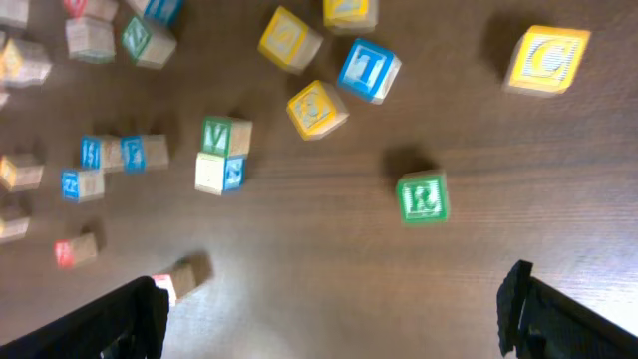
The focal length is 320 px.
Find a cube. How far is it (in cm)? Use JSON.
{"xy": [373, 65], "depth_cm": 21.8}
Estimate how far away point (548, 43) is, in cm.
18.0
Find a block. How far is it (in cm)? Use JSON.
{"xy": [550, 48], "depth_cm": 18.0}
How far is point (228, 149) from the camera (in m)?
0.28
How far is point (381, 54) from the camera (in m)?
0.21
